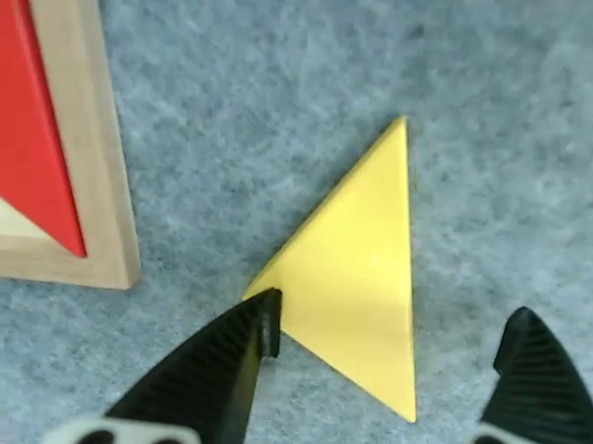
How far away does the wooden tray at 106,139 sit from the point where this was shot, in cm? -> I'd say 9.8 centimetres.
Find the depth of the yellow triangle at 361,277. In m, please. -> 0.108 metres or so.
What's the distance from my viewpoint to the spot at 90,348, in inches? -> Roughly 5.7 inches from the viewpoint.
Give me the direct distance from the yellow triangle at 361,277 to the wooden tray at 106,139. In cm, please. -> My estimate is 7.1 centimetres.
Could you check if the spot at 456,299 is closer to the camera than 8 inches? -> Yes
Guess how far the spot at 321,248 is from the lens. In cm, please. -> 10.6 centimetres.
